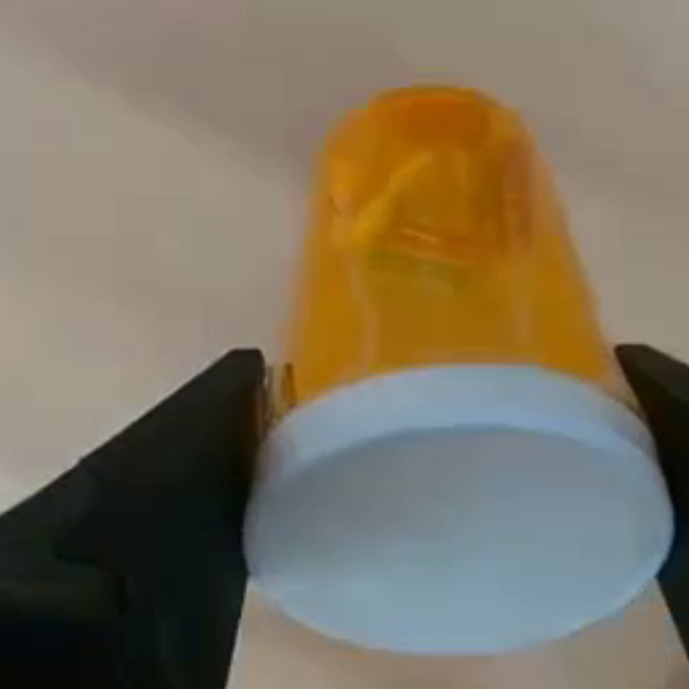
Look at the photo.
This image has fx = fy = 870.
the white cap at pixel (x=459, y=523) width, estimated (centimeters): 4
